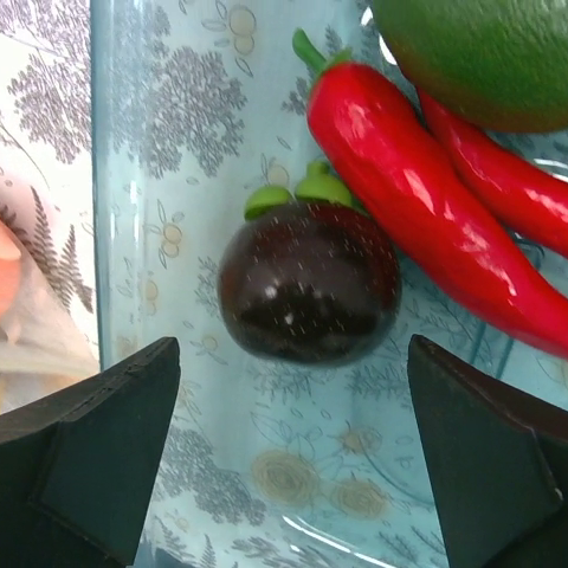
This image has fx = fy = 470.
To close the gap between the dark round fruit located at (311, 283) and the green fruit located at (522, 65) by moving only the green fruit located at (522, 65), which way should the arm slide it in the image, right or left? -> Left
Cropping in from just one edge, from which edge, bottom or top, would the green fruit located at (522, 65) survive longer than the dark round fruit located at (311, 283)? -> Bottom
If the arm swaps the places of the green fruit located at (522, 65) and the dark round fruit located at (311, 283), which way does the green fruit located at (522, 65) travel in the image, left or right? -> Left
